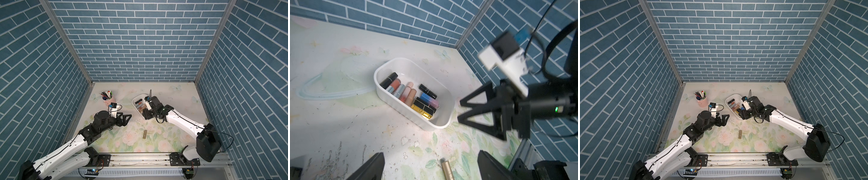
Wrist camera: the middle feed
### The white storage box @ (375, 76) within 6 in of the fingers' ends?
Nope.

